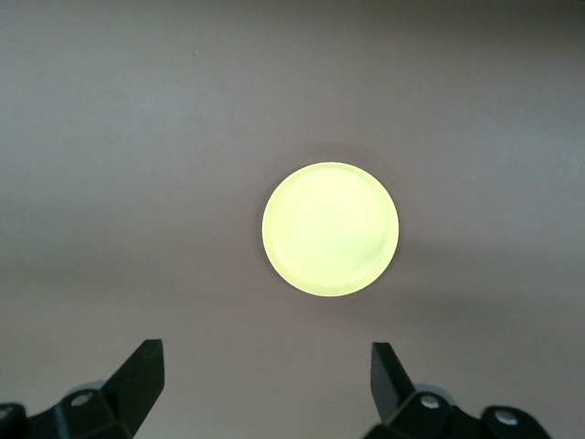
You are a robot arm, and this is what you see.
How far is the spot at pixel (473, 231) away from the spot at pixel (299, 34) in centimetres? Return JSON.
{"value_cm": 35.9}
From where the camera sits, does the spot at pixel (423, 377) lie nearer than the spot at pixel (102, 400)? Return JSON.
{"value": false}
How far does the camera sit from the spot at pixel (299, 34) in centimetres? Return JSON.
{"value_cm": 47.0}
